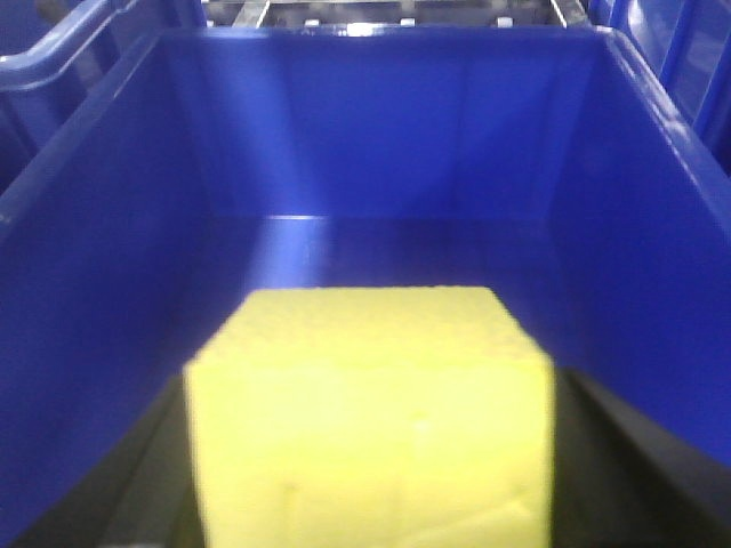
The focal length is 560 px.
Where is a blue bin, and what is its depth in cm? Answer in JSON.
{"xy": [521, 162], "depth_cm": 49.3}
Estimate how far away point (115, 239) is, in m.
0.356
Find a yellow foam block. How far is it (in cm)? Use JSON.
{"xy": [363, 417], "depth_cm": 8.2}
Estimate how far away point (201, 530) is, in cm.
8.5
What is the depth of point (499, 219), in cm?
52.9
